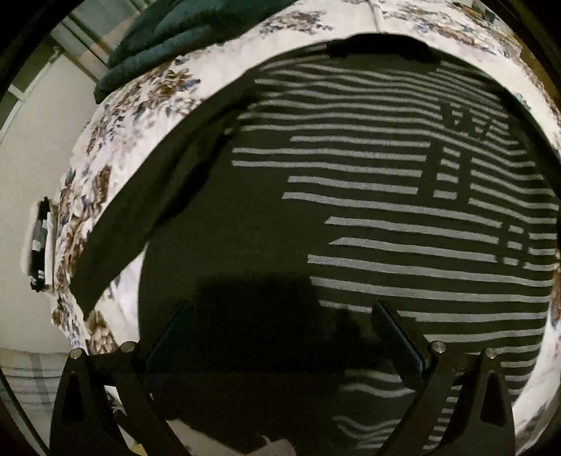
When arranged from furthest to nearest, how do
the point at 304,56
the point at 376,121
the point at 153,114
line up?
the point at 153,114 > the point at 304,56 > the point at 376,121

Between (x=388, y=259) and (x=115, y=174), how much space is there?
46.3cm

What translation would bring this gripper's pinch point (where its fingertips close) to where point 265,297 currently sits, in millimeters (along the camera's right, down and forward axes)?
(-13, 10, 36)

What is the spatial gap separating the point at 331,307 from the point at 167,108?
1.441 ft

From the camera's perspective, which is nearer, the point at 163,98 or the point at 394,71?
the point at 394,71

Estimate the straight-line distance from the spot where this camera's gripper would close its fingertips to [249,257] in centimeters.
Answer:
5.9

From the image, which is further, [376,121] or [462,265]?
[376,121]

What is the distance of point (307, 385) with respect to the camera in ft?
0.446

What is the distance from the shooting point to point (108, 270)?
24.0 cm

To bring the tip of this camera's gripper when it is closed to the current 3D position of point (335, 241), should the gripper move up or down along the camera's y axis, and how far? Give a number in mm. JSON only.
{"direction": "up", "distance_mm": 34}

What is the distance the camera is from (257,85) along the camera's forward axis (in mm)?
234

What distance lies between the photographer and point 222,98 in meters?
0.241

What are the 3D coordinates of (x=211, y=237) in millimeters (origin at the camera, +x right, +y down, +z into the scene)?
(-66, -2, 195)

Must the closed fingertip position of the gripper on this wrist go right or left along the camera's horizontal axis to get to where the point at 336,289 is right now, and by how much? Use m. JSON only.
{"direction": "right", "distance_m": 0.040}

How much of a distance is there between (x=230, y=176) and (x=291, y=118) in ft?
0.299

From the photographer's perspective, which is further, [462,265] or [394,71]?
[394,71]

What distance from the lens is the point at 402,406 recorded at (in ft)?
0.361

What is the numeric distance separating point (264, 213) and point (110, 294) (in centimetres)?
27.6

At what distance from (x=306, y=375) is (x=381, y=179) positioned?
0.554 ft

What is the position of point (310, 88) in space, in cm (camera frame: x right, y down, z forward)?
(3.5, -18.5, 21.3)

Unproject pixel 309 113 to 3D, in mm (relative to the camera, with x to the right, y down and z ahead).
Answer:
(29, -137, 202)

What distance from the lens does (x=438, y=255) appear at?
13.5 cm

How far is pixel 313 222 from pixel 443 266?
0.113 metres

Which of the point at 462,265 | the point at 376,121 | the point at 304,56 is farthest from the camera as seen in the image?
the point at 304,56

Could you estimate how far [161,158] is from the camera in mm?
239

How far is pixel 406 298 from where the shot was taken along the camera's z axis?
136 mm

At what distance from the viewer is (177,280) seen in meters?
0.195
